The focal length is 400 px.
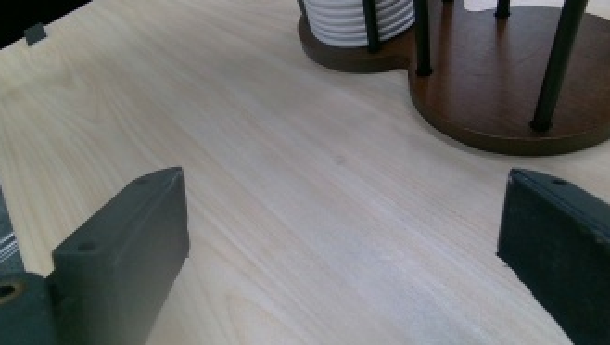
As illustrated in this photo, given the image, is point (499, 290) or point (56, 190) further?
point (56, 190)

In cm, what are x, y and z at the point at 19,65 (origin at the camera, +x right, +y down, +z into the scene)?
(-27.2, -10.2, 37.9)

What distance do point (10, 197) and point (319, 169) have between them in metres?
0.195

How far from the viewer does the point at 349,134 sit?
0.209m

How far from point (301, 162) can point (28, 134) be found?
21.7 cm

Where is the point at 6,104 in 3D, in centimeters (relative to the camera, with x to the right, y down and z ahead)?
(-24.8, -5.6, 33.1)

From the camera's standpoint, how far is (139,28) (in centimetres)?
36.4

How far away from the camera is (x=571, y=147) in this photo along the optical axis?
16.7 centimetres

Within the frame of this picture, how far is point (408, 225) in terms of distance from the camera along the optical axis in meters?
0.166

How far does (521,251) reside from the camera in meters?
0.089

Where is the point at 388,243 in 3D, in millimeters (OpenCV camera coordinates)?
(34, 29, 163)

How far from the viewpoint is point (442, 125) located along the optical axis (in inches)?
7.41

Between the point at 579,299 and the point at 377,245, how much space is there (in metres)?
0.093

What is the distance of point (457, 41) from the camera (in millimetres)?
219

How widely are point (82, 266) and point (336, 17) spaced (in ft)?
0.657

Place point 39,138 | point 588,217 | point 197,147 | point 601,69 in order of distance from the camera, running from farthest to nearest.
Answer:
point 39,138, point 197,147, point 601,69, point 588,217

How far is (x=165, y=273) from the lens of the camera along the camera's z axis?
3.47 inches

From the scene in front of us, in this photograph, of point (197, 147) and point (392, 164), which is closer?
point (392, 164)

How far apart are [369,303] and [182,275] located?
8.3cm

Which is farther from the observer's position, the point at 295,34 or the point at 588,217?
the point at 295,34

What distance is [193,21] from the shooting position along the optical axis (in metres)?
0.346

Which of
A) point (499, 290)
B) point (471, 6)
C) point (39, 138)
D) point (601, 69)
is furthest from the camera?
point (39, 138)

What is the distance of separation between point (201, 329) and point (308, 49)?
174mm
